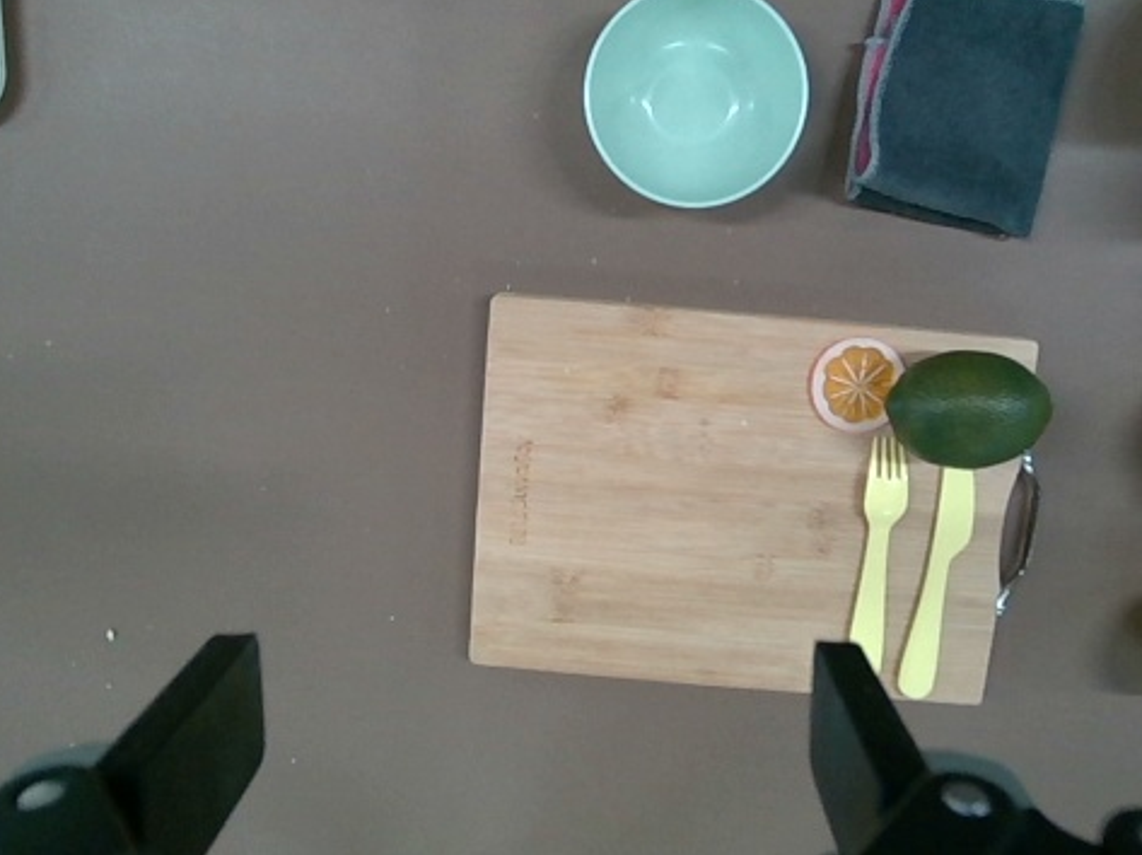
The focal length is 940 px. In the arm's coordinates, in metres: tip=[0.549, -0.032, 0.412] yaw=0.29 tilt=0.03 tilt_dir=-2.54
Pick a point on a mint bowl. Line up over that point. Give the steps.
Mint bowl: pixel (698, 92)
Spot straight below the gripper: (603, 338)
Error right in the picture: about 0.056 m
Error up in the picture: about 0.143 m
Picture right, in the arm's axes = (cos(yaw), sin(yaw)) = (cos(0.29), sin(0.29)) = (0.958, 0.286)
Picture up, in the arm's axes = (-sin(yaw), cos(yaw)) = (-0.286, 0.958)
Move = error right * picture right + error up * picture up = 0.056 * (0.958, 0.286) + 0.143 * (-0.286, 0.958) = (0.013, 0.153) m
Target = tip + move = (0.549, -0.032) + (0.013, 0.153) = (0.562, 0.121) m
Distance to move = sqrt(0.013^2 + 0.153^2) = 0.154 m
Lined up before moving (within 0.02 m)? 0.154 >= 0.02, so no
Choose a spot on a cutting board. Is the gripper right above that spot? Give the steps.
Cutting board: pixel (674, 486)
Spot straight below the gripper: (603, 338)
Error right in the picture: about 0.042 m
Error up in the picture: about -0.093 m
Picture right, in the arm's axes = (cos(yaw), sin(yaw)) = (cos(0.29), sin(0.29)) = (0.958, 0.286)
Picture up, in the arm's axes = (-sin(yaw), cos(yaw)) = (-0.286, 0.958)
Move = error right * picture right + error up * picture up = 0.042 * (0.958, 0.286) + (-0.093) * (-0.286, 0.958) = (0.067, -0.077) m
Target = tip + move = (0.549, -0.032) + (0.067, -0.077) = (0.616, -0.109) m
Distance to move = sqrt(0.067^2 + (-0.077)^2) = 0.102 m
Lined up (within 0.02 m)? 0.102 >= 0.02, so no
